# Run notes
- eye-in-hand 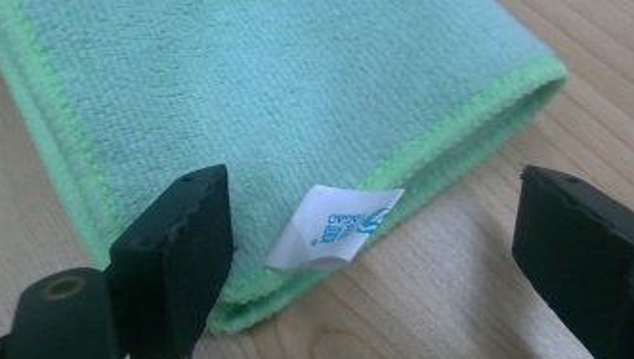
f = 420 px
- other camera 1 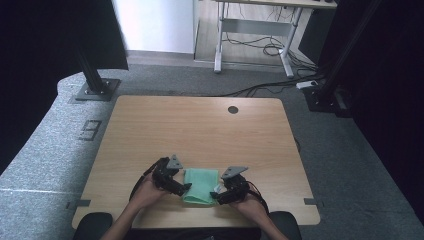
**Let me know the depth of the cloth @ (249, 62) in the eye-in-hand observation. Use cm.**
11 centimetres.

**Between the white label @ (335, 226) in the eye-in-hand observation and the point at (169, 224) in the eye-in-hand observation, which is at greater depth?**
The white label @ (335, 226) in the eye-in-hand observation.

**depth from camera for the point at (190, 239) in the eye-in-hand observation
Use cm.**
7 centimetres.

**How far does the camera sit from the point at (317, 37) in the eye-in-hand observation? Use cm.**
10 centimetres.

